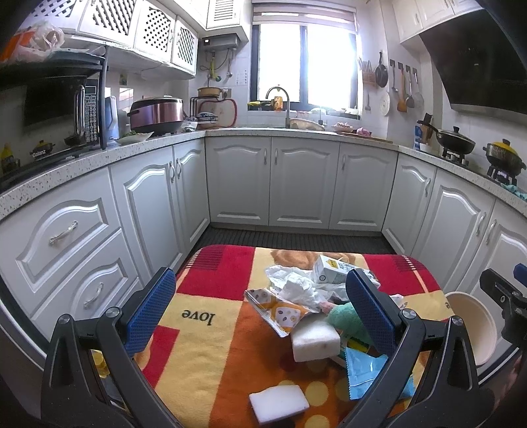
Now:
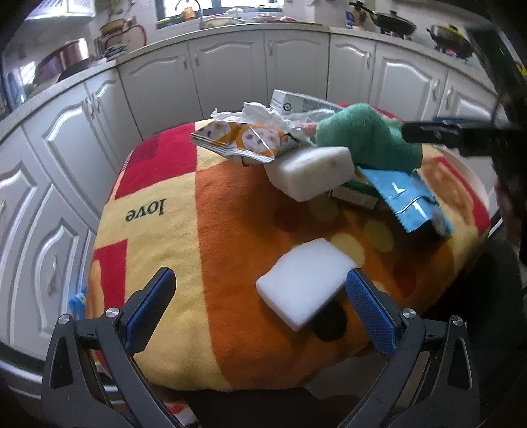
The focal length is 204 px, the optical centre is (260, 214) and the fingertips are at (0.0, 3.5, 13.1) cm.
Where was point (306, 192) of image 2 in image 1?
[300, 358]
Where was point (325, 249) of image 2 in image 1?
[297, 392]
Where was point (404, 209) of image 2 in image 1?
[358, 385]
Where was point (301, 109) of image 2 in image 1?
[332, 281]
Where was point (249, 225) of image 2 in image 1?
[263, 358]
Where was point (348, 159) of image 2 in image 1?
[337, 345]
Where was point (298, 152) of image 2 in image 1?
[310, 326]
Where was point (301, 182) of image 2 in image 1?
[298, 353]
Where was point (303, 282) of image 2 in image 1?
[275, 404]
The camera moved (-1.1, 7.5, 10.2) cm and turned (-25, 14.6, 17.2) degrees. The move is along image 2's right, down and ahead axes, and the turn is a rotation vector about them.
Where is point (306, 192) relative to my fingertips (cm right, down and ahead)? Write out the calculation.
Same point in image 1: (300, 358)
Lens distortion: too large to triangulate
Estimated depth ~ 15.3 cm
Right of the camera = (x - centre x) * depth / focal length = (306 - 260) * 15.3 / 204 = 3.5 cm
Down from the camera = (y - centre y) * depth / focal length = (192 - 214) * 15.3 / 204 = -1.7 cm
Offset = (right, down, depth) - fingertips = (3.5, -1.7, 15.3) - (0.0, 3.5, 13.1) = (3.5, -5.2, 2.2) cm
Is that point where the fingertips would close? no
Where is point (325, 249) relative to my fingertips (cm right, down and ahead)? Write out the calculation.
Same point in image 1: (297, 392)
Lens distortion: too large to triangulate
Estimated depth ~ 13.6 cm
Right of the camera ~ 4.5 cm
Down from the camera ~ 2.4 cm
Offset = (right, down, depth) - fingertips = (4.5, 2.4, 13.6) - (0.0, 3.5, 13.1) = (4.5, -1.1, 0.5) cm
Is that point where the fingertips would close? maybe
